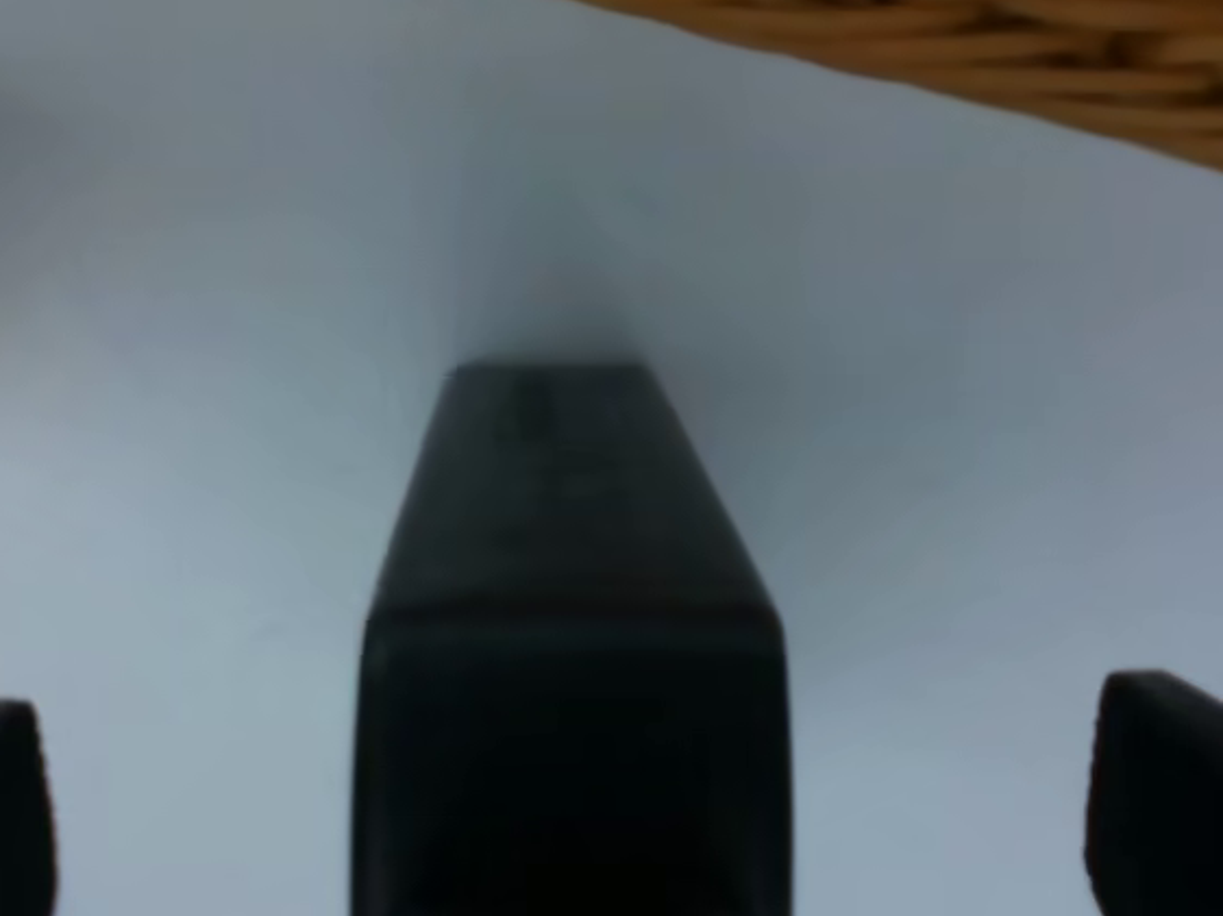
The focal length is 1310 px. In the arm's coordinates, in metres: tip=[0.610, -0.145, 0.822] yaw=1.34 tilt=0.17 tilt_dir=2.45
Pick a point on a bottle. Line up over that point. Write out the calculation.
Bottle: pixel (560, 608)
Where the gripper would land: (578, 759)
Offset right in the picture ≈ -0.003 m
Offset up in the picture ≈ 0.020 m
Picture right, in the arm's axes = (cos(yaw), sin(yaw)) = (cos(1.34), sin(1.34)) = (0.229, 0.973)
Picture up, in the arm's axes = (-sin(yaw), cos(yaw)) = (-0.973, 0.229)
Move = offset right × picture right + offset up × picture up = -0.003 × (0.229, 0.973) + 0.020 × (-0.973, 0.229) = (-0.020, 0.002) m
New position = tip + move = (0.610, -0.145) + (-0.020, 0.002) = (0.590, -0.143) m
Length of the move = √((-0.020)² + 0.002²) = 0.02010 m
Lined up to begin with (within 0.02 m)? 0.02010 ≥ 0.02, so no
